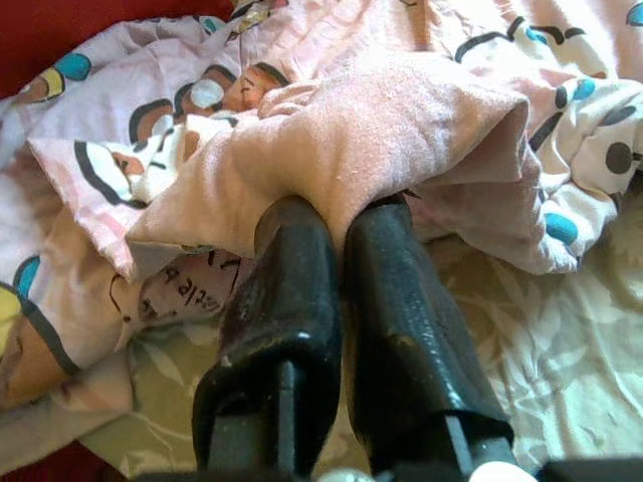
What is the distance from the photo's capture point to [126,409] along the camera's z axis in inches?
12.47

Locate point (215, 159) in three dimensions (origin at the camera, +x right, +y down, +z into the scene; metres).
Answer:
(-0.028, -0.022, 0.110)

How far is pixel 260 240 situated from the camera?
75mm

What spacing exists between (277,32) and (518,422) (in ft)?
1.544

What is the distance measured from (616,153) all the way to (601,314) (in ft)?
0.401

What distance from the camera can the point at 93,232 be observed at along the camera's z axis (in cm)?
29.9

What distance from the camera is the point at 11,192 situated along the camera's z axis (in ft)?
1.062

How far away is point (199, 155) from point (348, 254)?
0.070m

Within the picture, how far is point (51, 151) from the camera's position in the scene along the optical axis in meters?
0.319

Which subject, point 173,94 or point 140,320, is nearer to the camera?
point 140,320

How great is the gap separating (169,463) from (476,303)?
0.879 ft

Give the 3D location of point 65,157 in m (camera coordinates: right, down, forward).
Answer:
(-0.203, -0.065, 0.319)

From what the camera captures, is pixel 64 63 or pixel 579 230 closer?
pixel 579 230

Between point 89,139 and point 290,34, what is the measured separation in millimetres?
259

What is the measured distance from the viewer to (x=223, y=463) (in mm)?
61

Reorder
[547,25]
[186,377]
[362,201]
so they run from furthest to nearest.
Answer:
[547,25] → [186,377] → [362,201]

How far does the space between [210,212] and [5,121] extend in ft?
1.307

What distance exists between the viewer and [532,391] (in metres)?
0.276

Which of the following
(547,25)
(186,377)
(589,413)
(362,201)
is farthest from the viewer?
(547,25)

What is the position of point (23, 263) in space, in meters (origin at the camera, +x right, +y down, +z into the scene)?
(-0.224, 0.020, 0.303)

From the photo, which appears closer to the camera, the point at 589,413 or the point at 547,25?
the point at 589,413

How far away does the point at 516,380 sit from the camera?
0.920ft

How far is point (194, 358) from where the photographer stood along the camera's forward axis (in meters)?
0.323
